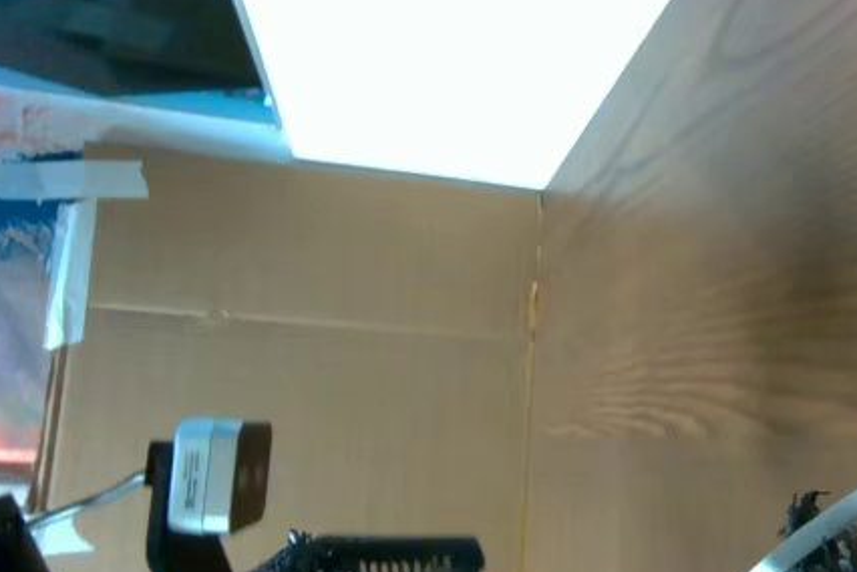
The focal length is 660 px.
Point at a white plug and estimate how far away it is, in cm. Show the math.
Location: (220, 444)
Edges: (214, 534), (223, 419)
Apparent size = √((223 - 214)² + (534 - 419)²) = 115 px
True size ≈ 4.1 cm
Depth = focal length · true size / apparent size = 660 · 4.1 / 115 = 23.5 cm
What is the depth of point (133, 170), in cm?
83.1
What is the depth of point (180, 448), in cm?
23.4
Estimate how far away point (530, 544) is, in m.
0.837
